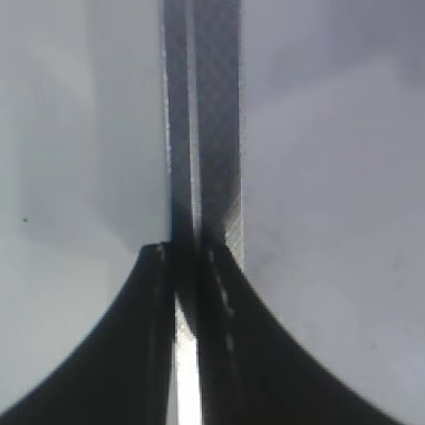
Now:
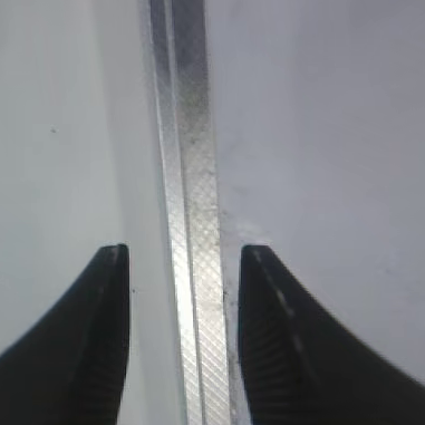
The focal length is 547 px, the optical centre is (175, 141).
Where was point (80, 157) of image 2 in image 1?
[56, 266]
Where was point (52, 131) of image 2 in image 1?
[19, 226]
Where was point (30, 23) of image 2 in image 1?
out of view
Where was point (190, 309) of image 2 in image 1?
out of view
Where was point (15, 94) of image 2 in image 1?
out of view
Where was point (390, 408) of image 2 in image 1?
on the gripper
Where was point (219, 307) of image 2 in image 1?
out of view
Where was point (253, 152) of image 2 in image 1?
[303, 269]
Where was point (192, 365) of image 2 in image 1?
out of view
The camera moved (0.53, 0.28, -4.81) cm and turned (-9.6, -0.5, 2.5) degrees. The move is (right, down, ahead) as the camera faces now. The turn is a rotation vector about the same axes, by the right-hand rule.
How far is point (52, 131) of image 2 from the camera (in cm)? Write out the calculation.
In image 1: (19, 226)
Lens distortion: small
With the camera's turn undone = (19, 226) rotated by (9.6, 0.5, -2.5) degrees = (28, 140)
Disparity in x = 28 - 52 = -24 px
Pixels from centre = 28 - 175 = -147 px
Depth = (focal length · move right - pixels from centre · move ahead) / disparity = (547 · 0.53 - (-147) · (-4.81)) / (-24) = (289.91 - 707.07) / (-24) = -417.16 / (-24) = 17.4 cm
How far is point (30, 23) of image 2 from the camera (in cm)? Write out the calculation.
In image 1: out of view, so can't triangulate
Estimated depth ≈ 15.7 cm
